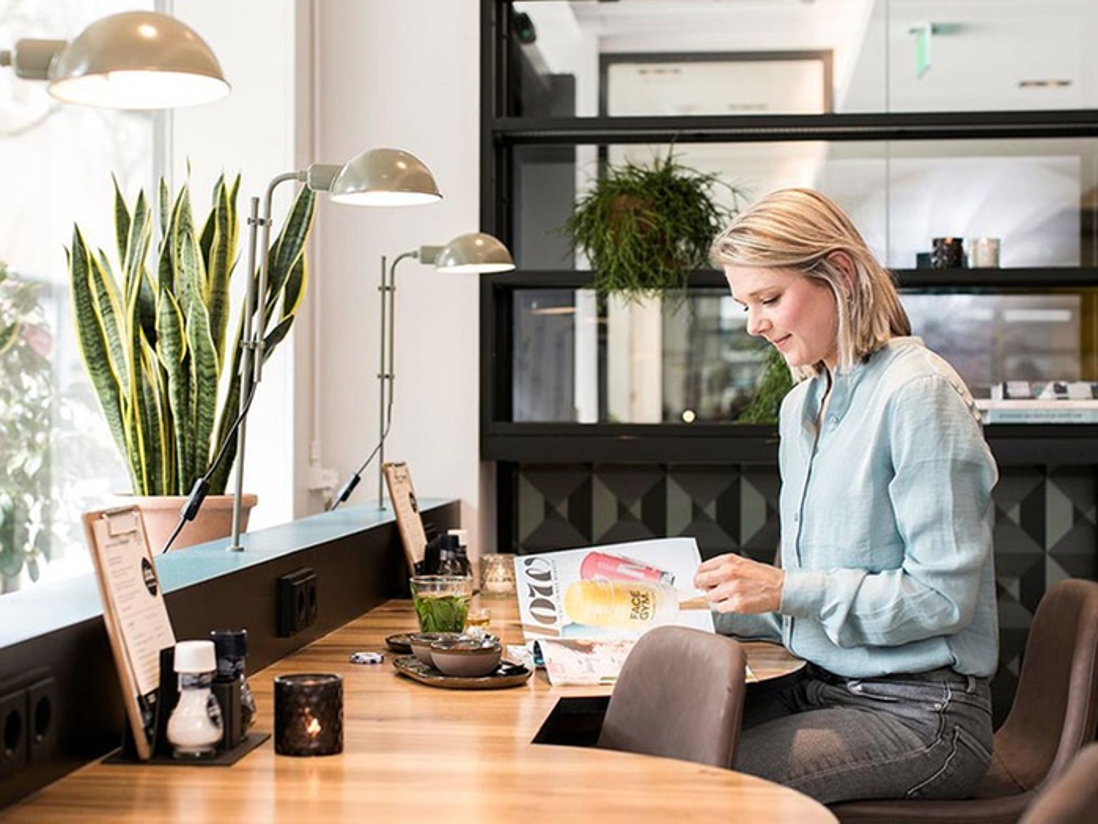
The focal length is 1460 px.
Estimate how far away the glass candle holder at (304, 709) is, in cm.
175.0
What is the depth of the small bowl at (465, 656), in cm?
227.3
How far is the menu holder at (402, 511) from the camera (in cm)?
355.3
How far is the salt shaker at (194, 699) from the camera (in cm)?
172.0
